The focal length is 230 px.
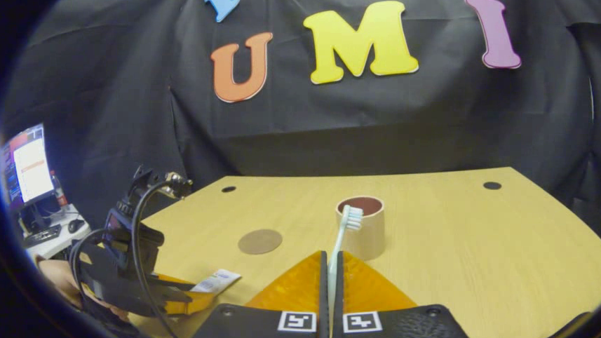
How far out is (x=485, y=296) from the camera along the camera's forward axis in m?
0.157

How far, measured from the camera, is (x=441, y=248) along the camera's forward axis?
0.917ft

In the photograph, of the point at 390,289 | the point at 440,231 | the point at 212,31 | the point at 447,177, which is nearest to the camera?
the point at 390,289

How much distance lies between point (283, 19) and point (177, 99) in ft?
2.159

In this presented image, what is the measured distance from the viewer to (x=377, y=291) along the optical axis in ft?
0.293

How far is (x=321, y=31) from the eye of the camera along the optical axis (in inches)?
25.13

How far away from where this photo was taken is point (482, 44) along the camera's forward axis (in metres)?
0.385

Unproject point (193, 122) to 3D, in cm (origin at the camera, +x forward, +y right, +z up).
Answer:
(95.2, -50.8, 23.6)

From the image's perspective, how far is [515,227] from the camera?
0.240 meters

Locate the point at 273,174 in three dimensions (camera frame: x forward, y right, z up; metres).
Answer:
(0.848, -0.104, -0.026)

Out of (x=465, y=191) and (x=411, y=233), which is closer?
(x=411, y=233)

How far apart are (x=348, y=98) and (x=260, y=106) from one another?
338 mm

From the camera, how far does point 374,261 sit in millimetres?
302

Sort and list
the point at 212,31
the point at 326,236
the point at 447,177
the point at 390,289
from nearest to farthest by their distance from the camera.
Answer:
the point at 390,289 → the point at 326,236 → the point at 447,177 → the point at 212,31

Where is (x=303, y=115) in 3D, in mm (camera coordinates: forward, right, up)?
(734, 7, 202)

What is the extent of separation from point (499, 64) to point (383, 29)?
384mm

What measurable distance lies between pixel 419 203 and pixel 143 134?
1.085 meters

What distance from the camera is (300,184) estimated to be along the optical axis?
2.271ft

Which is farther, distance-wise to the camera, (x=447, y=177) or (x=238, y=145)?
(x=238, y=145)

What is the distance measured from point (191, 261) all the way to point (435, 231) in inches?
17.71

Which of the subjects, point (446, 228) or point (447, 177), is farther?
point (447, 177)

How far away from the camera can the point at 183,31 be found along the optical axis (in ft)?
2.861

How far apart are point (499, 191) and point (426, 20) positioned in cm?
60.2
